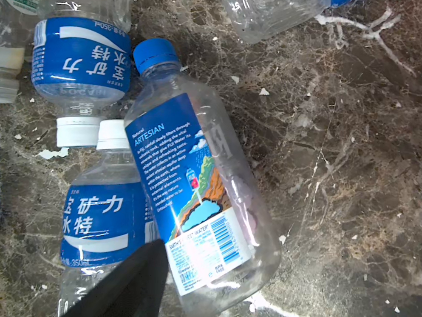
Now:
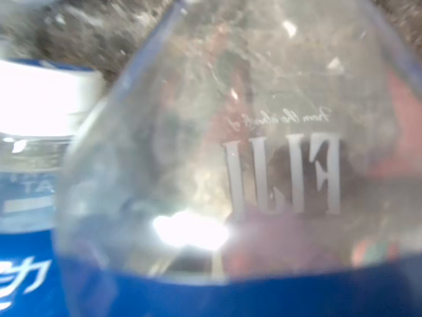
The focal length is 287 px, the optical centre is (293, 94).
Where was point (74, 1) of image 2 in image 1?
[131, 97]
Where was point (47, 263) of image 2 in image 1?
[122, 198]
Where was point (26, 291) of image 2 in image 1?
[114, 210]
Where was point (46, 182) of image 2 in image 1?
[121, 168]
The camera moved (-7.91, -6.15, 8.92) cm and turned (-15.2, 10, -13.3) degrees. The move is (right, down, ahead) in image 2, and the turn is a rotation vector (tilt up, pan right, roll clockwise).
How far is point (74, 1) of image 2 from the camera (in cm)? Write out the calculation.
Same point in image 1: (131, 97)
Lens distortion: small, but non-square pixels can throw off triangulation
Estimated depth ≈ 13.0 cm
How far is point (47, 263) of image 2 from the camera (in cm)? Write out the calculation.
Same point in image 1: (122, 198)
Lens distortion: small, but non-square pixels can throw off triangulation
Estimated depth ≈ 8.4 cm
